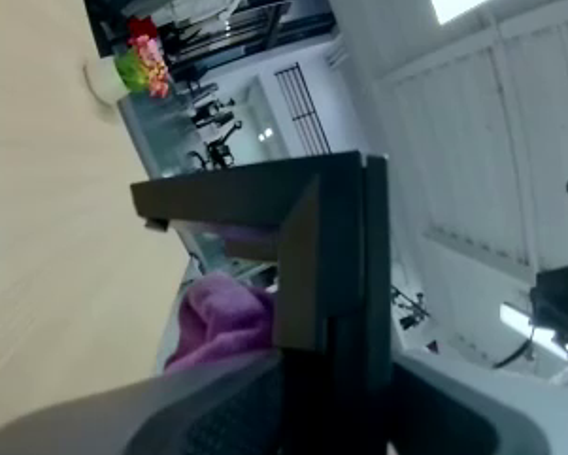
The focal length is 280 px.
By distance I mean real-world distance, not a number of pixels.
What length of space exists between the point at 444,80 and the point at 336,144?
2973 millimetres

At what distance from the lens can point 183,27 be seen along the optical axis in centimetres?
310.5

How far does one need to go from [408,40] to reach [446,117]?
0.787 meters

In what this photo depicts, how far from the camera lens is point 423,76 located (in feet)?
7.051

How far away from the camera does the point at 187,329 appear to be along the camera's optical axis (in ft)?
0.478

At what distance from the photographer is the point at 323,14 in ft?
14.350

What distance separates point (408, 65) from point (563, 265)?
2.063 metres

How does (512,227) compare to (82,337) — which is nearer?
(82,337)

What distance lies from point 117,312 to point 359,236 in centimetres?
45.3

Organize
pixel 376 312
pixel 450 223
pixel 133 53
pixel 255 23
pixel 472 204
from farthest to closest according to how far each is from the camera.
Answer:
pixel 255 23 > pixel 450 223 > pixel 472 204 > pixel 133 53 > pixel 376 312

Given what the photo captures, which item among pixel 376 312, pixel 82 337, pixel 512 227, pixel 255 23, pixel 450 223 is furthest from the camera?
pixel 255 23

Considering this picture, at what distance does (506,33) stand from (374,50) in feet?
5.385

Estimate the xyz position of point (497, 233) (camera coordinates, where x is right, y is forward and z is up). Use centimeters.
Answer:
(186.9, 210.2, -6.4)

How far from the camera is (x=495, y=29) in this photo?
3.820 ft

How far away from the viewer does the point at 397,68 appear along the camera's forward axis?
2.283 meters

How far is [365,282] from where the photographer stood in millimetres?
82

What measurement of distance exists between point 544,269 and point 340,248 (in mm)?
2601

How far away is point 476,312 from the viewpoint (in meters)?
2.800

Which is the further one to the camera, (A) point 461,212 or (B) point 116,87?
(A) point 461,212

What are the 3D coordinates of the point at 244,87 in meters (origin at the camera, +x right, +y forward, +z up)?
(-0.763, 4.870, 2.514)

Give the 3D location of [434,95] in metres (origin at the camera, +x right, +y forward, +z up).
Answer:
(1.295, 2.129, 1.165)

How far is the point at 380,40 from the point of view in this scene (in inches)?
96.28

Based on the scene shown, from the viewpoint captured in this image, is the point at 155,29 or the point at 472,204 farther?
the point at 155,29
